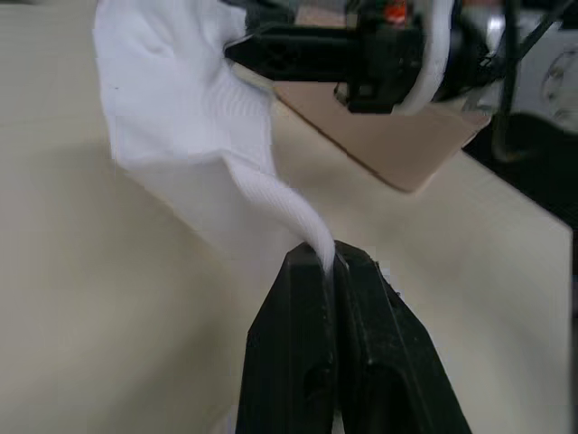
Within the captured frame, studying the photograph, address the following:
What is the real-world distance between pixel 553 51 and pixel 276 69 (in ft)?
0.461

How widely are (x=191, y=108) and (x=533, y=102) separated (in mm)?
178

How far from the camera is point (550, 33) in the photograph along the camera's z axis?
0.177 metres

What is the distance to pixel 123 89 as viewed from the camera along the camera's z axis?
0.145 metres

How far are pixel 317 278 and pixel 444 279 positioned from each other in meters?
0.271

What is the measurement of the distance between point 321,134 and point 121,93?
29.5 centimetres

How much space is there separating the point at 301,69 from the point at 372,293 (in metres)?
0.152

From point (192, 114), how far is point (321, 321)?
0.400 feet

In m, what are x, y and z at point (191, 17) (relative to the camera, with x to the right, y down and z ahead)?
(-0.045, -0.092, 0.165)

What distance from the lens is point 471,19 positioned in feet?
0.580

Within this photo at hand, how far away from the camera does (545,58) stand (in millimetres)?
181

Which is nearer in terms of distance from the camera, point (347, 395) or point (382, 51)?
point (347, 395)

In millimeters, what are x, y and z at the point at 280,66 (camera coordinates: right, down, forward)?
(-4, -79, 189)

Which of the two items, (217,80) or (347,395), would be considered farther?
(217,80)

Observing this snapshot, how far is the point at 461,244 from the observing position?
366mm

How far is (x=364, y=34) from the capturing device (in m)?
0.176

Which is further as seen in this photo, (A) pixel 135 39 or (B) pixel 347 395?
(A) pixel 135 39

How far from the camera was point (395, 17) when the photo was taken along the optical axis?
0.565ft

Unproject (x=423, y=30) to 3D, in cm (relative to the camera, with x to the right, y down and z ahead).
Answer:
(6.5, -9.0, 17.2)

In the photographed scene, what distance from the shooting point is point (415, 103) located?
190 mm

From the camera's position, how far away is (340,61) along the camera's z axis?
18.5cm
